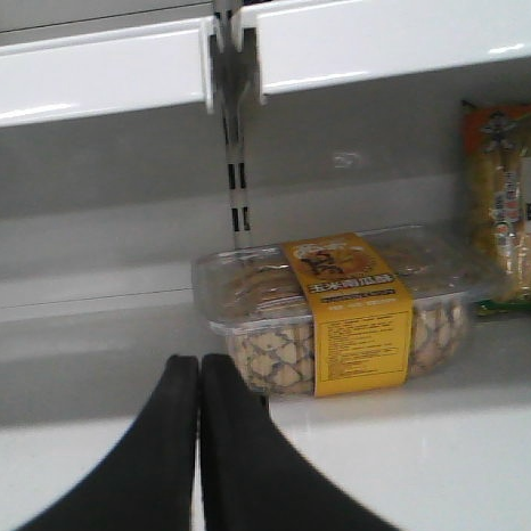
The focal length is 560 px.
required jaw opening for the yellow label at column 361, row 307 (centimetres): 7.2
